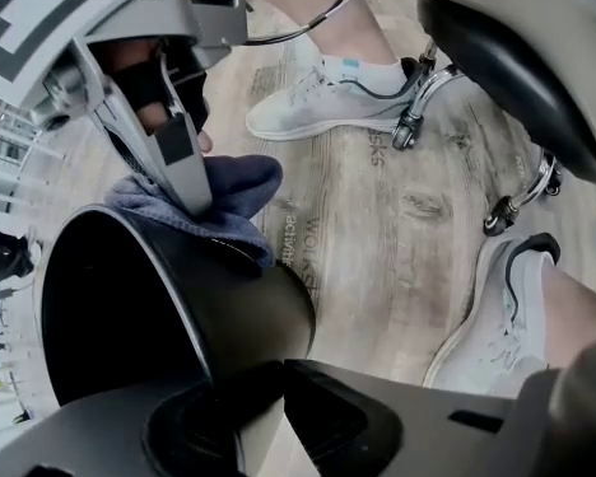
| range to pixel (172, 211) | 11 centimetres. |
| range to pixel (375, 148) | 32 centimetres. |
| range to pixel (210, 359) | 6 centimetres. |
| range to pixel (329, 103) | 28 centimetres. |
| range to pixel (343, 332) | 27 centimetres. |
